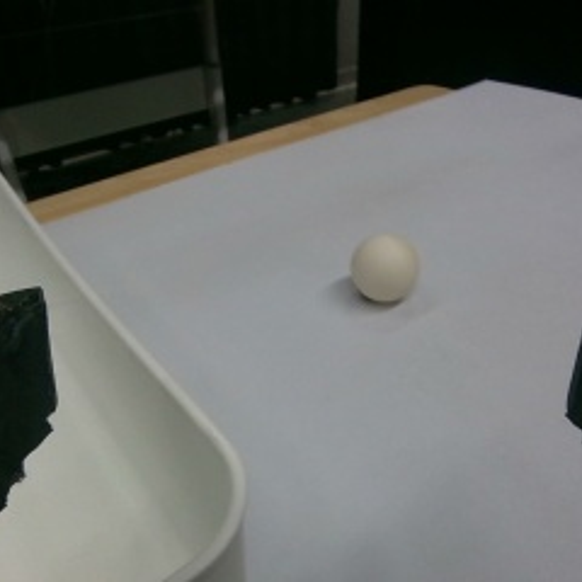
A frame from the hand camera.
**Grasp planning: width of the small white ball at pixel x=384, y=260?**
About 3.8 cm across.

